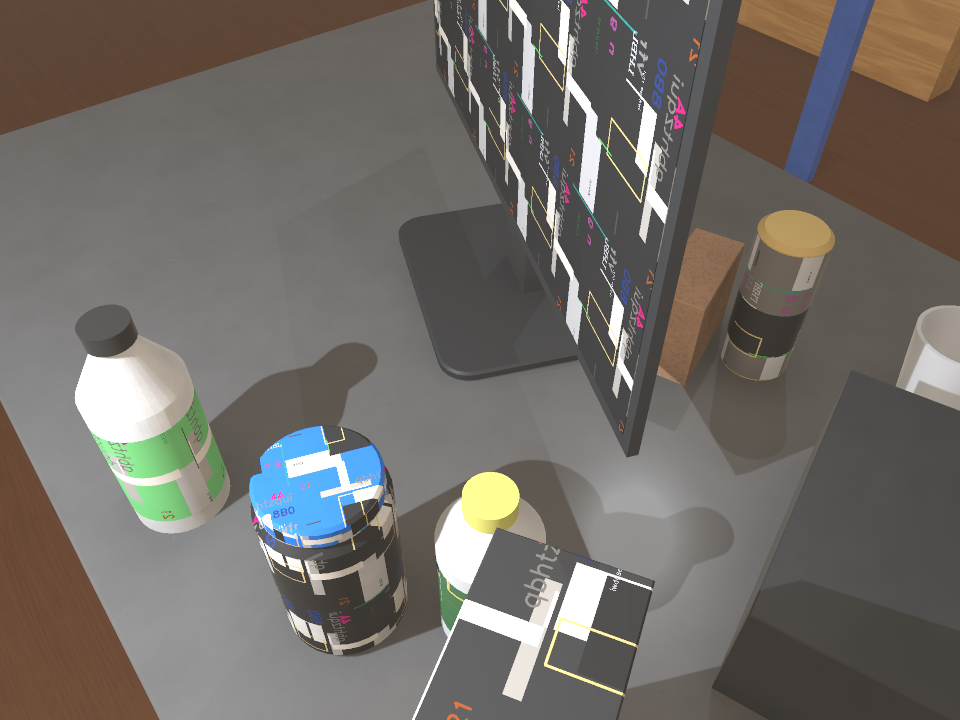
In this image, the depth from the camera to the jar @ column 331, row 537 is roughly 0.397 metres.
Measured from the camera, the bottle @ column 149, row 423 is 0.473 metres away.
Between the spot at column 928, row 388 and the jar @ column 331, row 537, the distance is 0.443 metres.
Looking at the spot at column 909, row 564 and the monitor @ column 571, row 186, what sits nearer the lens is the spot at column 909, row 564.
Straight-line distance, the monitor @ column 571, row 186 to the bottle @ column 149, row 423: 0.292 metres.
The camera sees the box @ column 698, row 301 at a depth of 0.589 metres.
